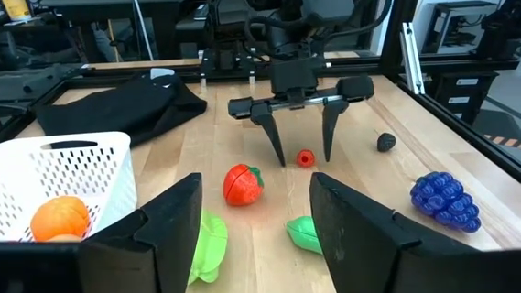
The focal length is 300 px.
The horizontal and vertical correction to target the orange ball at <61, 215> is 17.3 centimeters to the left and 11.4 centimeters down.
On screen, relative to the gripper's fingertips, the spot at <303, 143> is higher.
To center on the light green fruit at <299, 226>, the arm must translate right.
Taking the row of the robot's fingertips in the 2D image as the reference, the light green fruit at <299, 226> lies below it.
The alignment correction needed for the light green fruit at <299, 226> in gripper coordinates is 5.5 centimeters to the right and 12.4 centimeters down.
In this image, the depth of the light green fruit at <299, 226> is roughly 28.3 centimeters.
